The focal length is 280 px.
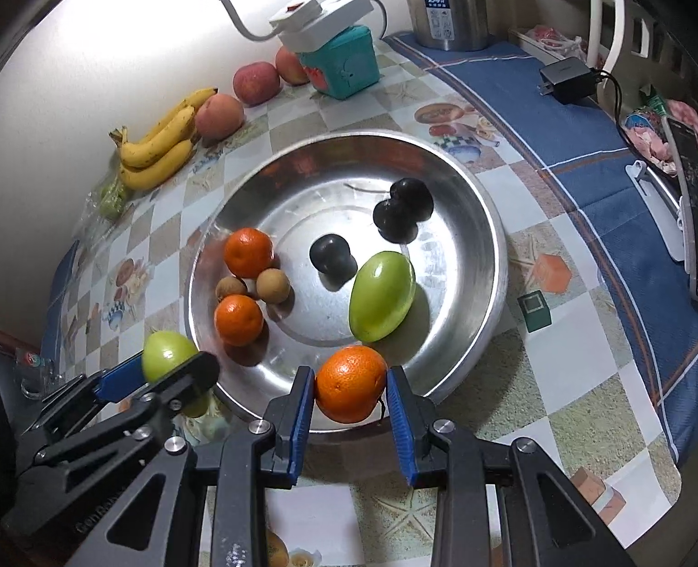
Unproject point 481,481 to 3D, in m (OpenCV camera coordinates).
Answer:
(0.032, 0.046, 0.048)

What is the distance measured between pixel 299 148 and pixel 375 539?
30.4 cm

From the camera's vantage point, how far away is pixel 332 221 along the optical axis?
22.3cm

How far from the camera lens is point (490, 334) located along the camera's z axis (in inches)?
5.08

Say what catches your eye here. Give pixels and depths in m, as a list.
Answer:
- small brown fruits (272,286): 0.191 m
- steel bowl (495,281): 0.138 m
- dark fruits (401,212): 0.186 m

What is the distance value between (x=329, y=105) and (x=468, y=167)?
197 mm

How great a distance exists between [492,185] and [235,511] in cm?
24.3

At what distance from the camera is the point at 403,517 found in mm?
123

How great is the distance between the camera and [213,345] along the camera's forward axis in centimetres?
18.8

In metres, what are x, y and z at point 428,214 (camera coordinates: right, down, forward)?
(0.059, -0.052, 0.198)

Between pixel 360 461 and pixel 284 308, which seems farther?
pixel 284 308

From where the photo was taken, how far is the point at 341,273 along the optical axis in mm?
203

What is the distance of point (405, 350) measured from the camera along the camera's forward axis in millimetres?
168

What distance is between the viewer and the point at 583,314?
0.457ft

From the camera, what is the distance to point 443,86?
258 mm

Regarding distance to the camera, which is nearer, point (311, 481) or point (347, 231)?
point (311, 481)

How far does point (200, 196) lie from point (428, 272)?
276 mm

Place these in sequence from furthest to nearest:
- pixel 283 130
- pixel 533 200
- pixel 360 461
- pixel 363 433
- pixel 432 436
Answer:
pixel 283 130
pixel 533 200
pixel 360 461
pixel 363 433
pixel 432 436
